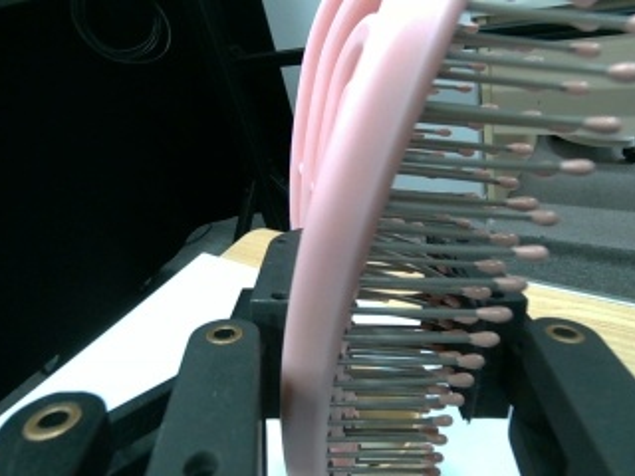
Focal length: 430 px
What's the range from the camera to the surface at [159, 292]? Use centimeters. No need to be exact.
about 55 cm

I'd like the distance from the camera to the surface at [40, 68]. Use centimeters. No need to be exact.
about 110 cm

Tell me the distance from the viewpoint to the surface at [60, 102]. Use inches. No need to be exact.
about 46 in

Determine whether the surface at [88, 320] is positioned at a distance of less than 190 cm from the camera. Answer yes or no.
yes

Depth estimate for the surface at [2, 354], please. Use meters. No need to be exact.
about 1.13 m

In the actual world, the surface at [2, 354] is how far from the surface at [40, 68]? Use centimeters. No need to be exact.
about 74 cm

